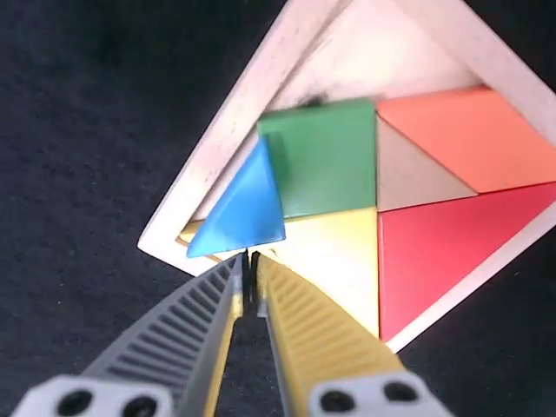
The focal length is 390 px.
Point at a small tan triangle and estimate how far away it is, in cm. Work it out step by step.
Position in the image: (413, 174)
Edge pixels: (385, 210), (427, 156)
Size in pixels = √((427 - 385)² + (210 - 156)²) = 68 px
Real size ≈ 2.3 cm
Distance from the camera = focal length · real size / size in pixels = 390 · 2.3 / 68 = 13.2 cm
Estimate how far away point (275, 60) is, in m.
0.112
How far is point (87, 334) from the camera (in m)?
0.168
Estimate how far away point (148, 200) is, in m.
0.137
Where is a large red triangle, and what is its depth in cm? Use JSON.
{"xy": [460, 253], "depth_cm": 15.2}
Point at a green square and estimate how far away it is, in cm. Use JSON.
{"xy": [326, 156], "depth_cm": 12.7}
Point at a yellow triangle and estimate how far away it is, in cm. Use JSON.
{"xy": [334, 260], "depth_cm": 15.0}
